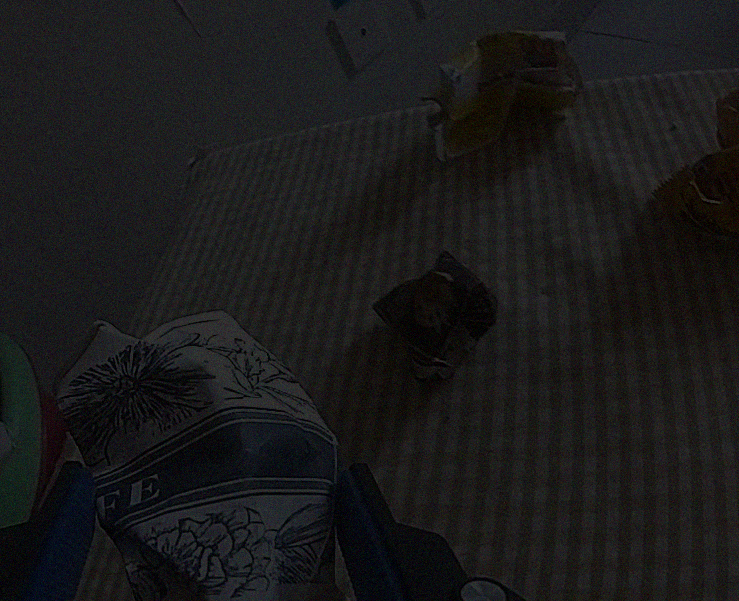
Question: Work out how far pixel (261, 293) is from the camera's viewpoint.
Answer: 14.4 in

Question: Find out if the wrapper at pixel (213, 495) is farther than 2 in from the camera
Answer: yes

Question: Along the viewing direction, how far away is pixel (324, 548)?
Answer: 4.4 in

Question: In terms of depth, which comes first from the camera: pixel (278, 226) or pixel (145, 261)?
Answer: pixel (278, 226)

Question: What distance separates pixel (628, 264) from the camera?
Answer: 11.3 in

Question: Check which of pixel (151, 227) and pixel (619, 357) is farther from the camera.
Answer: pixel (151, 227)

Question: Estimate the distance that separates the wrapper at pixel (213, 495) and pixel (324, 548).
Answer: 1.0 in

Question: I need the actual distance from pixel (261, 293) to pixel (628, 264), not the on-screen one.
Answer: 8.4 in

